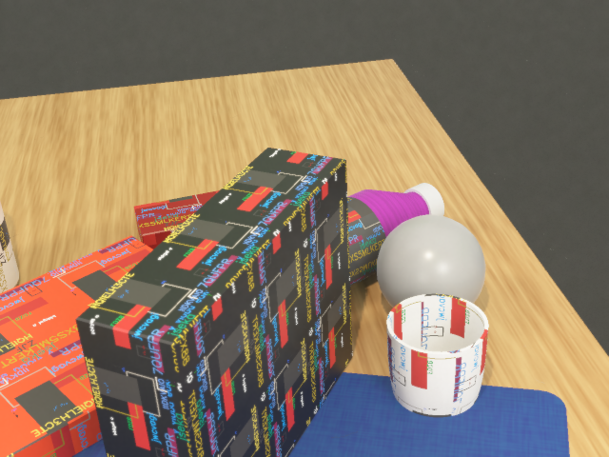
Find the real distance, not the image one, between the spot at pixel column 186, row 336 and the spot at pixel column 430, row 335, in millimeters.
Roughly 211 millimetres
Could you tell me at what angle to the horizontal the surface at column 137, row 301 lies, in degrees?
Roughly 0 degrees
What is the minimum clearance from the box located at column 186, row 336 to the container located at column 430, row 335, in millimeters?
Roughly 26 millimetres
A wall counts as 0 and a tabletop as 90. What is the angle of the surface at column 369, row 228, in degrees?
Roughly 41 degrees
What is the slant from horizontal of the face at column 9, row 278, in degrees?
Roughly 90 degrees
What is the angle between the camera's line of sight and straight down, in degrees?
Roughly 60 degrees
